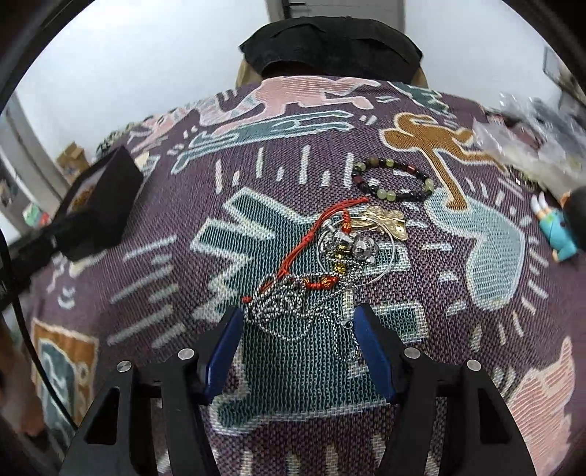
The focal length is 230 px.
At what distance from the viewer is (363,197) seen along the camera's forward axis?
6.70 inches

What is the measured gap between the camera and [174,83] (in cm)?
111.3

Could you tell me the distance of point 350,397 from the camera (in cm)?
9.7

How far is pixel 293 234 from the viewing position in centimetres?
15.8

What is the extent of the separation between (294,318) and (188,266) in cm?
8.9

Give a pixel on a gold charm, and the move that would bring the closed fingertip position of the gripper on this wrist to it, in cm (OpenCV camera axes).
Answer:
(385, 219), offset (6.1, -5.9, 1.9)

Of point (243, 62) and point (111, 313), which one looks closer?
point (111, 313)

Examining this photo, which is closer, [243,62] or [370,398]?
[370,398]

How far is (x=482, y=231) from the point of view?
0.455 ft

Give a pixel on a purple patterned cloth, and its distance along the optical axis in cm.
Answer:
(165, 227), 18.2 cm

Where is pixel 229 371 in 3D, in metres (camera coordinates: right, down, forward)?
(-0.038, 0.069, 0.113)

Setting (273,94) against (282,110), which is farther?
(273,94)

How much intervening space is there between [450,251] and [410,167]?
87 millimetres

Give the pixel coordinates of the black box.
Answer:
(99, 204)

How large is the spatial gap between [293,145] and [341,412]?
0.235m

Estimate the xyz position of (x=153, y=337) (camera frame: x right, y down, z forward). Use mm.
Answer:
(-100, 60, 126)

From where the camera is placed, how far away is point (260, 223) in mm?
168

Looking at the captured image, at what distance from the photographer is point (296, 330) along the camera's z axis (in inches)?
4.81

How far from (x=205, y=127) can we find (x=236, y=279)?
0.276 m

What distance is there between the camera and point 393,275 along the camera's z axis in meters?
0.132
